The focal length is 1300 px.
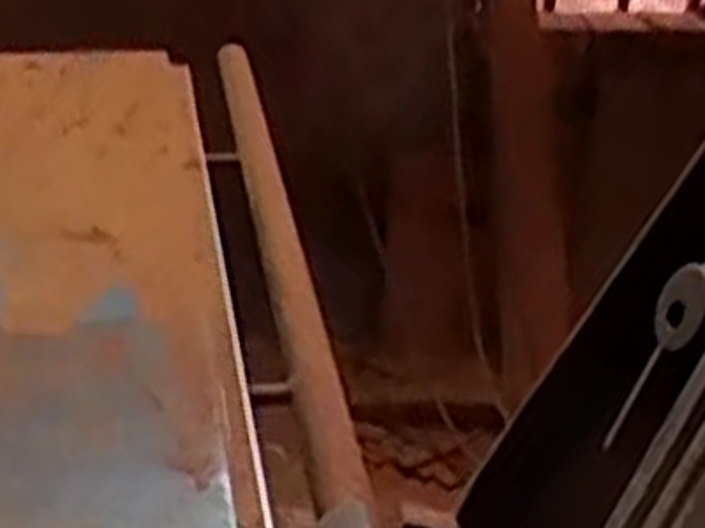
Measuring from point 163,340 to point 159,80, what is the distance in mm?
568

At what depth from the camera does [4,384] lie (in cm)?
89.0

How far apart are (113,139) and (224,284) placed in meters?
0.316

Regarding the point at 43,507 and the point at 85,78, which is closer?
the point at 43,507

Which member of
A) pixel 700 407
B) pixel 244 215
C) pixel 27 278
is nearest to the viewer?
pixel 700 407

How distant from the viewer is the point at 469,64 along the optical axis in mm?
2278

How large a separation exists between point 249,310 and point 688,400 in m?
0.492

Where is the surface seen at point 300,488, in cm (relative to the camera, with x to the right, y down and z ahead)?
(-3.6, 15.5, 89.4)

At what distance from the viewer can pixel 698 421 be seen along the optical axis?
0.589 meters

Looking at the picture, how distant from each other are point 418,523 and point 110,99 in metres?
0.744

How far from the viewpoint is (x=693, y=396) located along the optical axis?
606 mm

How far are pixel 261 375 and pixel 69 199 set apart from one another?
293 millimetres

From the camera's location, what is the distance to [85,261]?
1067mm

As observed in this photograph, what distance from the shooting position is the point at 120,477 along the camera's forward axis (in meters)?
0.812

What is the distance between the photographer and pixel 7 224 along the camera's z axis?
1121 mm

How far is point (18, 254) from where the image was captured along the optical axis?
1078mm

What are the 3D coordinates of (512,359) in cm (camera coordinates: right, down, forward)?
(26.4, 16.0, 219.3)

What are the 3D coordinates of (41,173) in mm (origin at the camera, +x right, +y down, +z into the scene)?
(-293, -86, 1212)

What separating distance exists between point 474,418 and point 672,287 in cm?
163.2

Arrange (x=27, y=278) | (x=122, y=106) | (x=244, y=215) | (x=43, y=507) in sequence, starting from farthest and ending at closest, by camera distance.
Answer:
(x=122, y=106) → (x=244, y=215) → (x=27, y=278) → (x=43, y=507)

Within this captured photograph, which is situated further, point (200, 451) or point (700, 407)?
point (200, 451)

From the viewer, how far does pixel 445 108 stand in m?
2.025
